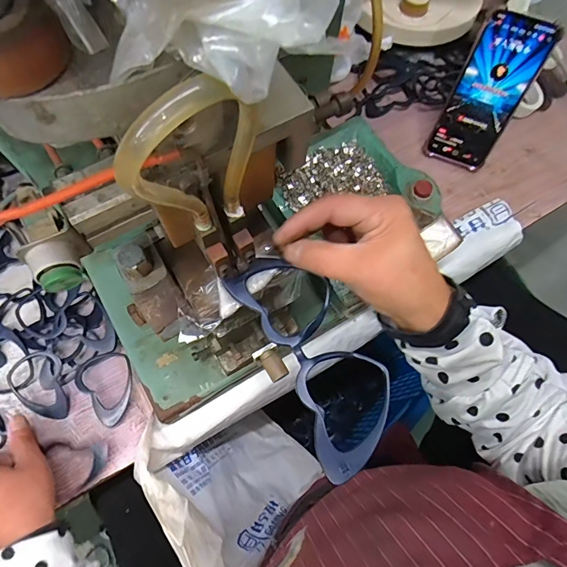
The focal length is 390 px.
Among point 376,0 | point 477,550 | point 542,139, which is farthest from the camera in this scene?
point 542,139

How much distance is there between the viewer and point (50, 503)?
33.5cm

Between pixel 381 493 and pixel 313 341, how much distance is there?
178 mm

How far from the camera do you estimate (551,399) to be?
0.30 m

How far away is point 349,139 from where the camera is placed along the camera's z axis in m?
0.47

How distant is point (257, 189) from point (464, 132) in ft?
1.29

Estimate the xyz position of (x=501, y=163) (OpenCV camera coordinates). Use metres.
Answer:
(0.297, -0.163, 0.549)

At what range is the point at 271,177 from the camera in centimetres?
23.0

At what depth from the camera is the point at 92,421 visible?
0.41 metres

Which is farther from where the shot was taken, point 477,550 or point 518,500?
point 518,500

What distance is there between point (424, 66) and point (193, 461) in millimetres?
638

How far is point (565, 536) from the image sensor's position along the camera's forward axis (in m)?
0.21

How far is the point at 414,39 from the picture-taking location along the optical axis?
0.57 m

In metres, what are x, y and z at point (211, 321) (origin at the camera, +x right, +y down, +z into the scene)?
(-0.050, 0.026, 0.267)

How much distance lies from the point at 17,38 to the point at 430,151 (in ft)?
1.70

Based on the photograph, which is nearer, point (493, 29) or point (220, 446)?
point (493, 29)

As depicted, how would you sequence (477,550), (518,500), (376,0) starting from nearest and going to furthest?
(477,550), (518,500), (376,0)

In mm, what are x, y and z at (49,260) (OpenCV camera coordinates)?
(-110, -11, 183)

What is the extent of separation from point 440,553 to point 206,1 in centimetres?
28.8

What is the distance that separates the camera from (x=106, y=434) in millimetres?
401

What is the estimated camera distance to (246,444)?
2.046 ft

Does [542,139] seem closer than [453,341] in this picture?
No

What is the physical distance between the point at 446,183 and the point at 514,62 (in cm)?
14.4
